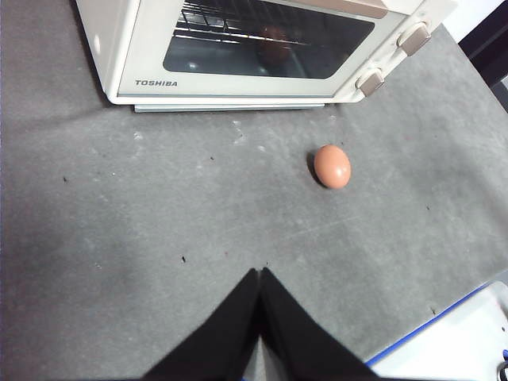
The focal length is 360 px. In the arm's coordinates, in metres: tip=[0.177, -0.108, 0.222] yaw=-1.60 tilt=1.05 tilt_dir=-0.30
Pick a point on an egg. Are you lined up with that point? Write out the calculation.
Egg: pixel (332, 166)
Where the gripper would land, going straight down: (147, 376)
Gap right in the image ≈ 0.178 m
Gap up in the image ≈ 0.242 m
Image right, in the arm's axes = (cos(yaw), sin(yaw)) = (cos(-1.60), sin(-1.60)) = (-0.029, -1.000)
Image up, in the arm's axes = (-sin(yaw), cos(yaw)) = (1.000, -0.029)
Move = gap right × image right + gap up × image up = 0.178 × (-0.029, -1.000) + 0.242 × (1.000, -0.029) = (0.237, -0.185) m
Target = tip + move = (0.177, -0.108) + (0.237, -0.185) = (0.414, -0.293) m
Distance to move = √(0.237² + (-0.185)²) = 0.301 m
Lined up (within 0.02 m)? 0.301 ≥ 0.02, so no
